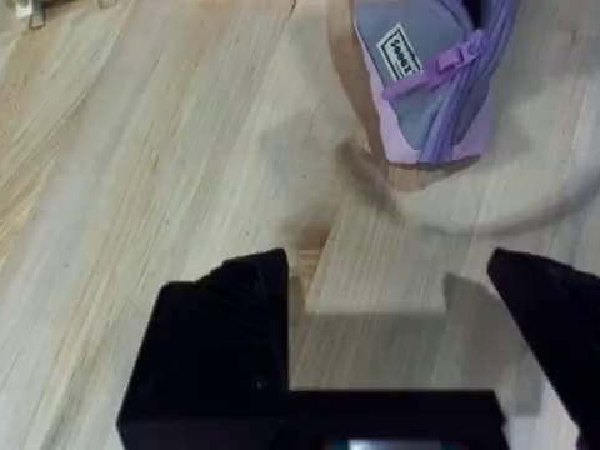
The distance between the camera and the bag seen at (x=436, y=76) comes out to 268 mm.
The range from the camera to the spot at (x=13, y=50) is 394 mm.
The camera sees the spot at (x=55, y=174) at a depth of 357 mm.
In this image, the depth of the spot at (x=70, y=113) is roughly 370 mm.
